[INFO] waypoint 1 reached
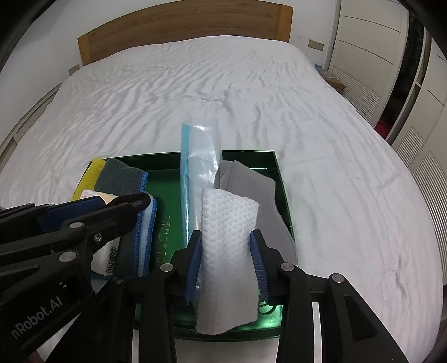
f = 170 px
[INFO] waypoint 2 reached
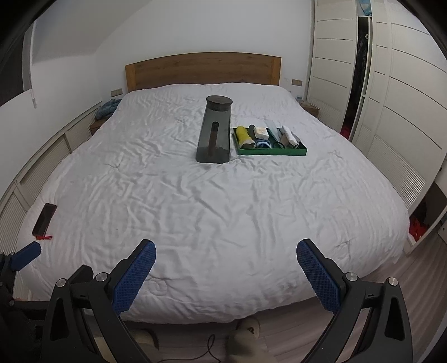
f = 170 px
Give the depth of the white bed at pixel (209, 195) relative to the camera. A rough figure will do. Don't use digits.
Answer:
five hundred sixty-one millimetres
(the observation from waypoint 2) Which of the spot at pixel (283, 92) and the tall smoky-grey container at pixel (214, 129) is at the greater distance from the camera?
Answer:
the spot at pixel (283, 92)
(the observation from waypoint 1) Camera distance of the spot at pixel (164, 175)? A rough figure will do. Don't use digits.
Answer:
two hundred twenty-eight millimetres
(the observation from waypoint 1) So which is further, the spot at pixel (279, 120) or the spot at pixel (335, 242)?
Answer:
the spot at pixel (279, 120)
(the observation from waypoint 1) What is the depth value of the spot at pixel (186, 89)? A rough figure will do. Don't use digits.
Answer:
three hundred ninety-four millimetres
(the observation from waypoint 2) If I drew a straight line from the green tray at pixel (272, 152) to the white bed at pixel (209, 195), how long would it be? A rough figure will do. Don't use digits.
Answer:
three hundred eighty-eight millimetres
